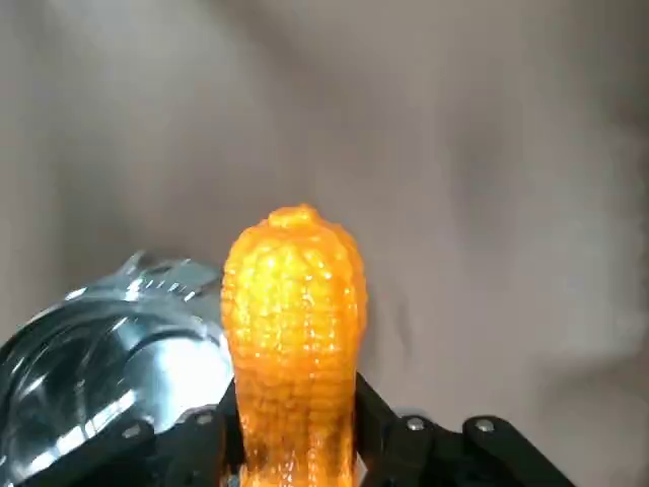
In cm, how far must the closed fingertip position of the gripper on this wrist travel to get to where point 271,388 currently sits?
4.8

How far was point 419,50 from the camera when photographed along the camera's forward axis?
14.56 inches

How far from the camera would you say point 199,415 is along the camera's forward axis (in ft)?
0.362

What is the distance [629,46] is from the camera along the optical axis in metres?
0.357

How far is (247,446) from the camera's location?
11.7cm

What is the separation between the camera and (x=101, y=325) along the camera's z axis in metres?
0.278

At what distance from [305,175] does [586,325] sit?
309 millimetres

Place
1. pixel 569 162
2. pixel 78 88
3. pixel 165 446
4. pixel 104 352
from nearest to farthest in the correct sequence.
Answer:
pixel 165 446
pixel 104 352
pixel 569 162
pixel 78 88

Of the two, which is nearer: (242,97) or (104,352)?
(104,352)

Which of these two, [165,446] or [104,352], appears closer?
[165,446]

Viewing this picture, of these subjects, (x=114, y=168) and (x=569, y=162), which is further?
(x=114, y=168)

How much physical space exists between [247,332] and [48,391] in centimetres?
24.5

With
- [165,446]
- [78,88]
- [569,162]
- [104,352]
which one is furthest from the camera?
[78,88]

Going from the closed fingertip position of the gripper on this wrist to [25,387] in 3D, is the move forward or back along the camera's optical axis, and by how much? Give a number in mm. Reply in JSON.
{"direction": "forward", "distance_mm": 106}

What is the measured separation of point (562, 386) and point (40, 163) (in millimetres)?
573

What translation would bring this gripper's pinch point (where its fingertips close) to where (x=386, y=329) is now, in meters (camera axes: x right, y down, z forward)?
(0.069, 0.029, 0.235)

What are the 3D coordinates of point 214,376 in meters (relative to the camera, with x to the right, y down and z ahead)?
(-0.086, 0.102, 0.302)

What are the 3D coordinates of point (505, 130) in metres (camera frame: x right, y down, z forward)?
(0.170, -0.109, 0.370)

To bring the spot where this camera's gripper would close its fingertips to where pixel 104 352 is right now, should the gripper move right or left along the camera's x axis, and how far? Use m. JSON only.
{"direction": "left", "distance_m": 0.153}

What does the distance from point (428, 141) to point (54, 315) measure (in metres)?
0.336

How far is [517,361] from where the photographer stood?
15.12 inches

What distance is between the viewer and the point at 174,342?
294 mm

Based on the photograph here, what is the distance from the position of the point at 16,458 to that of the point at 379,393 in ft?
0.961

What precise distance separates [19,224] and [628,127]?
60.9 cm

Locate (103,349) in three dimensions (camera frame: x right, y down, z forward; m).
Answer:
(-0.162, 0.076, 0.284)

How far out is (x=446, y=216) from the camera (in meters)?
0.379

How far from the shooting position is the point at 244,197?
0.390 meters
